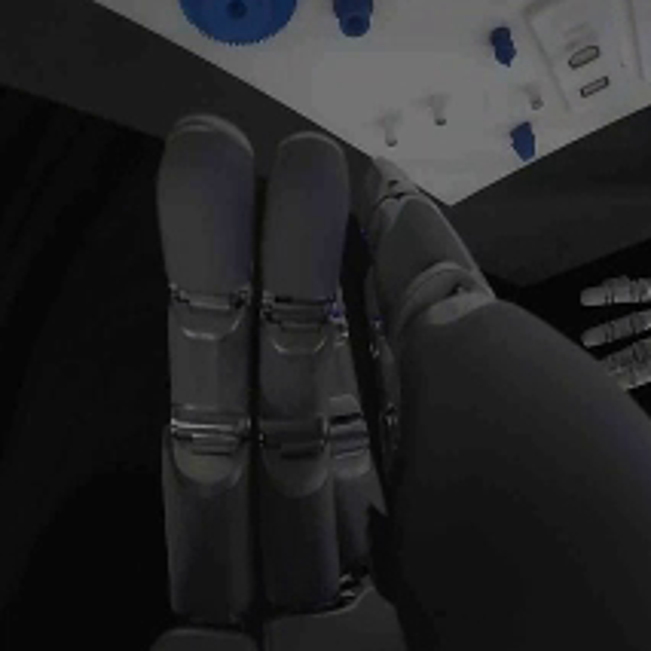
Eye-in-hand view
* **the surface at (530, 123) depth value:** 30.1 cm
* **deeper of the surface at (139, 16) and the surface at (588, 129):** The surface at (588, 129)
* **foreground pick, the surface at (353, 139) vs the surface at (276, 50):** The surface at (276, 50)
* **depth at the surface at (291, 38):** 22.6 cm
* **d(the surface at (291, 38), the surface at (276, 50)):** 1.2 cm
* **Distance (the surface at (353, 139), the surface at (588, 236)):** 44.3 cm
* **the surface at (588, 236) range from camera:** 53.6 cm
